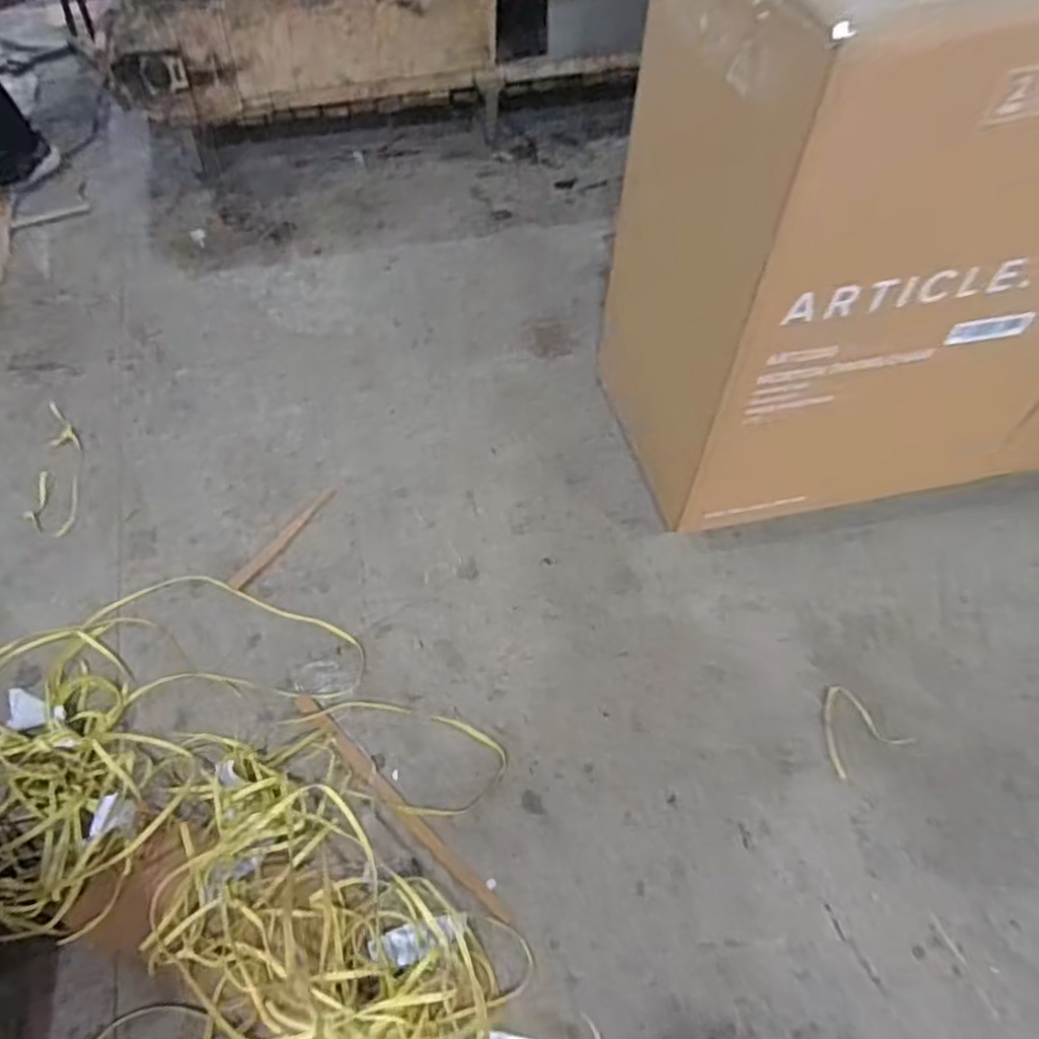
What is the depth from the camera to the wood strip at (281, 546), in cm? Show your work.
Edges: (234, 589), (335, 491)
True size across the view ≈ 35.8 cm
Size in pixels = √((335 − 234)² + (589 − 491)²) = 141 px
Focal length ≈ 720 px
Distance from the camera = focal length × true size / size in pixels = 720 × 35.8 / 141 = 182.8 cm
